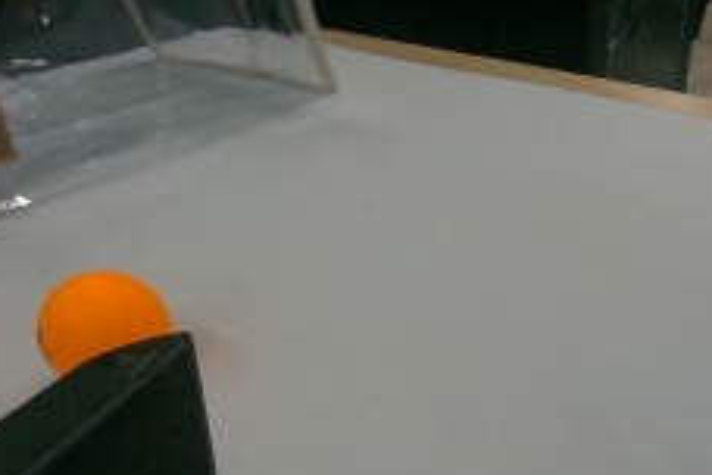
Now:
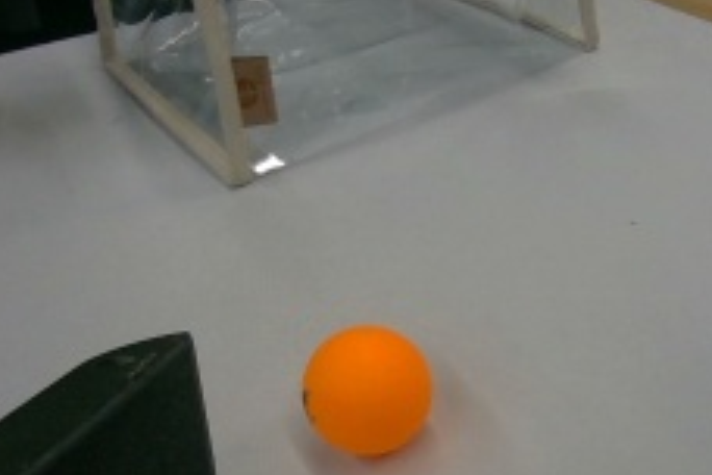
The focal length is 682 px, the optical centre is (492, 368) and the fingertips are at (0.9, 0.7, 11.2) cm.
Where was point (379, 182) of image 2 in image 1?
[130, 203]
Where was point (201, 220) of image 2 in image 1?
out of view
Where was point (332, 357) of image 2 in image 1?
[62, 299]
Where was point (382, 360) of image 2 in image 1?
[112, 291]
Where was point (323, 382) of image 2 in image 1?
[54, 319]
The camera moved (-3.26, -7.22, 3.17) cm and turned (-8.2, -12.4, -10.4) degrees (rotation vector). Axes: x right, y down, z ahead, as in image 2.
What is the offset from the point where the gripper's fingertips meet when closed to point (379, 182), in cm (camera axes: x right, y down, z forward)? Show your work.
Same point in image 1: (130, 203)
Lens distortion: small
Without the rotation = (130, 203) rotated by (8.2, 12.4, 10.4) degrees = (331, 65)
Disparity in y = 65 − 182 = -117 px
Pixels from centre = 65 − 368 = -303 px
Depth = (focal length × move down − pixels from centre × move ahead) / disparity = (682 × (-7.22) − (-303) × 3.17) / (-117) = (-4924.04 − (-960.51)) / (-117) = -3963.53 / (-117) = 33.9 cm
Right of the camera = (x − centre x) × depth / focal length = (379 − 492) × 33.9 / 682 = -5.6 cm
Down from the camera = (y − centre y) × depth / focal length = (182 − 368) × 33.9 / 682 = -9.2 cm
From the fingertips = (right, down, depth) − fingertips = (-5.6, -9.2, 33.9) − (0.9, 0.7, 11.2) = (-6.5, -9.9, 22.7) cm
Would the fingertips close on that exact spot? no
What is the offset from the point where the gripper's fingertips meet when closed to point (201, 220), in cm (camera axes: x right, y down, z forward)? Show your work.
Same point in image 1: out of view, so can't triangulate
Estimated depth ≈ 32.1 cm
Right of the camera = (x − centre x) × depth / focal length = (201 − 492) × 32.1 / 682 = -13.7 cm
Down from the camera = (y − centre y) × depth / focal length = (220 − 368) × 32.1 / 682 = -7.0 cm
From the fingertips = (right, down, depth) − fingertips = (-13.7, -7.0, 32.1) − (0.9, 0.7, 11.2) = (-14.6, -7.7, 20.9) cm
Would the fingertips close on that exact spot? no
